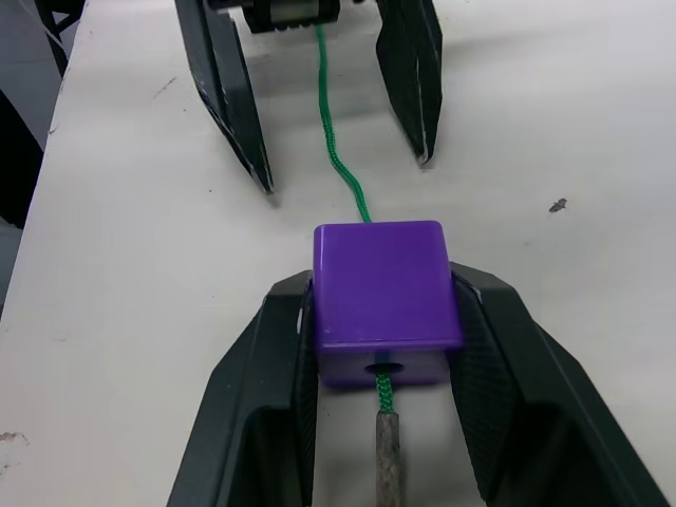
<question>i need the depth for the spot at <305, 192>
(in mm)</question>
<answer>About 136 mm.</answer>
<question>What's the depth of the spot at <63, 446> in this frame? (in mm)</question>
<answer>About 96 mm.</answer>
<question>Would the spot at <292, 60> be more than 400 mm from the camera in this shot? Answer yes or no.</question>
<answer>no</answer>
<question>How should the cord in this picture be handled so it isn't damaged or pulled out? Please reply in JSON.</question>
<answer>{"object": "green cord", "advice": ["grip it by the stiff grey tip", "pull gently and steadily", "avoid snagging it on the gripper's edges"]}</answer>
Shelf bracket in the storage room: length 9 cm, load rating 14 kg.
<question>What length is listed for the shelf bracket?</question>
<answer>The shelf bracket's listed length is 9 cm.</answer>
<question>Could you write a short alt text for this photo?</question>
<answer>A purple cube threaded on a green cord sits between black gripper fingers above a scuffed white surface.</answer>
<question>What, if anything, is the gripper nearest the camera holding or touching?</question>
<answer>It is holding a purple cube between its two black fingers.</answer>
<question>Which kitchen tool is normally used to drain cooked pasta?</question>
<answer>A colander</answer>
<question>Ranking the purple plastic cube at <388, 290> and the spot at <98, 367> by distance from the camera, which comes out farther?</question>
<answer>The spot at <98, 367> lies farther out.</answer>
